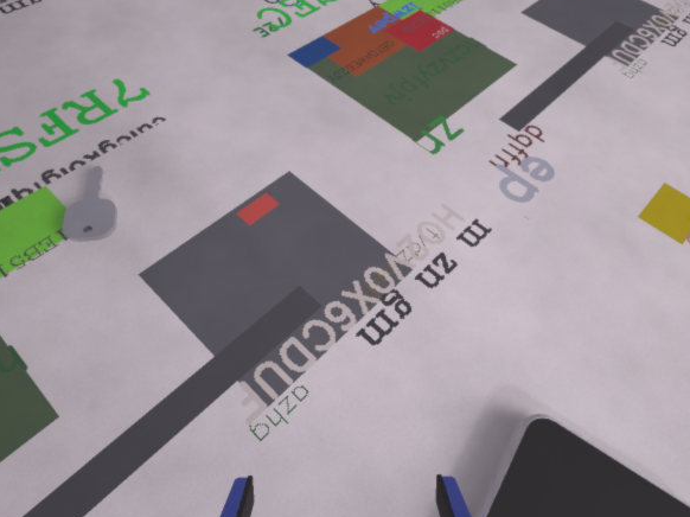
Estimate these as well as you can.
1. Give the depth of the spot at column 575, row 198 relative to the camera.
[A] 35.0 in
[B] 65.5 in
[C] 18.7 in
[D] 10.0 in
D
2. How much farther into the scene does the key located at column 90, row 212 lie than the spot at column 375, row 419?
[A] 1.6 in
[B] 0.5 in
[C] 2.8 in
[D] 0.8 in
A
3. Find the real distance, not the image one, between the spot at column 676, row 237 and the key located at column 90, row 212.
[A] 11.6 in
[B] 7.5 in
A
4. The spot at column 472, row 185 vs the spot at column 326, row 339, which is nearer the lens?
[A] the spot at column 472, row 185
[B] the spot at column 326, row 339
B
5. What's the depth to the spot at column 676, row 237?
[A] 18.5 in
[B] 9.6 in
[C] 35.4 in
B
6. Check whether the distance from the camera to the spot at column 487, row 246 exceeds 16 in.
[A] Yes
[B] No
B
7. Find the distance between the spot at column 202, row 514 and the spot at column 575, row 198.
[A] 16.5 in
[B] 9.1 in
[C] 5.0 in
B
8. At what distance from the camera does the spot at column 202, row 514 appear?
[A] 6.3 in
[B] 3.0 in
A
